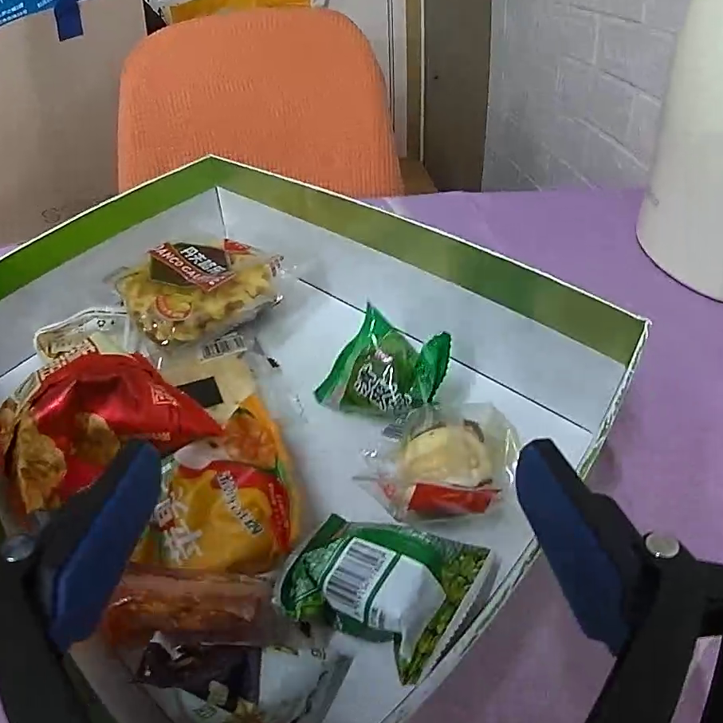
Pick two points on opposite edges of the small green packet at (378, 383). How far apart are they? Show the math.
Actual size ≈ 3.6 cm
Endpoints: (368, 413), (399, 331)
Size in the image = √((399 - 368)² + (413 - 331)²) = 88 px
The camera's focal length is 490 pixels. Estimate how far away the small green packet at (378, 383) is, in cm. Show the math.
Depth = focal length × actual size / size in the image = 490 × 3.6 / 88 = 20.0 cm
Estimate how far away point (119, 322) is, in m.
0.257
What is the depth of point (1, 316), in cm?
23.5
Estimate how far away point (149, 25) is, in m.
0.609
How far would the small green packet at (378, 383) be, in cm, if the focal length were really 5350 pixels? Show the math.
Depth = focal length × actual size / size in the image = 5350 × 3.6 / 88 = 218.9 cm
